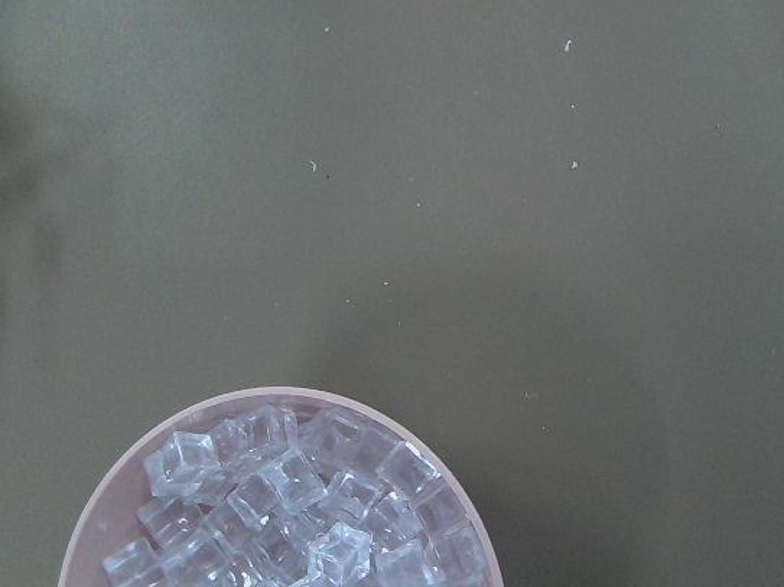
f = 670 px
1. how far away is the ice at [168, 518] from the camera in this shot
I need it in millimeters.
319 millimeters from the camera.
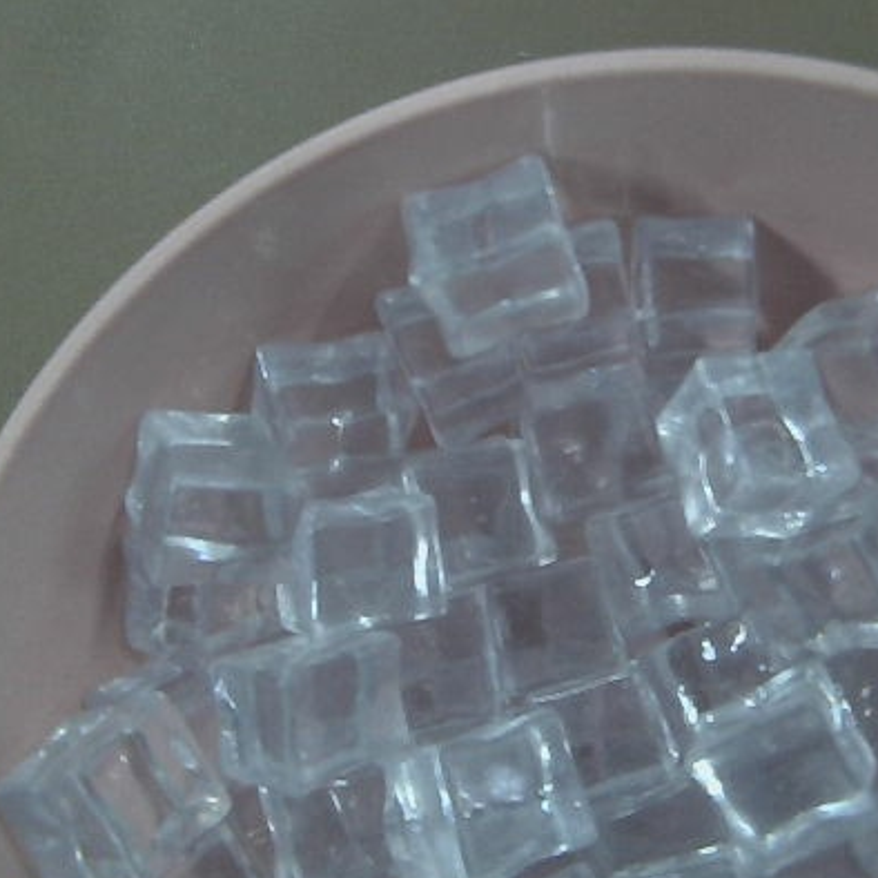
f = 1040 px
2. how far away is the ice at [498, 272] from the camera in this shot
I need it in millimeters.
162 millimeters from the camera.
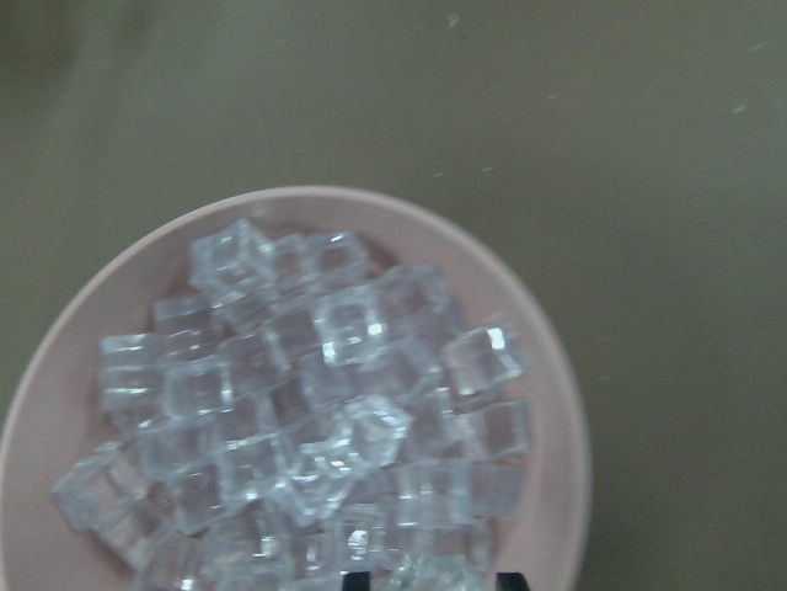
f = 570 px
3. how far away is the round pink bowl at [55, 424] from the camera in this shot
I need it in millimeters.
208 millimeters from the camera.
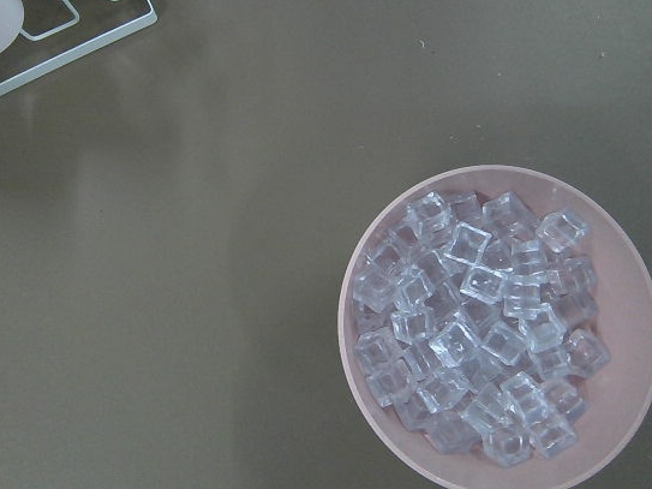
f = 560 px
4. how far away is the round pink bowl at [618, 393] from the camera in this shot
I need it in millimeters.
354 millimeters from the camera.
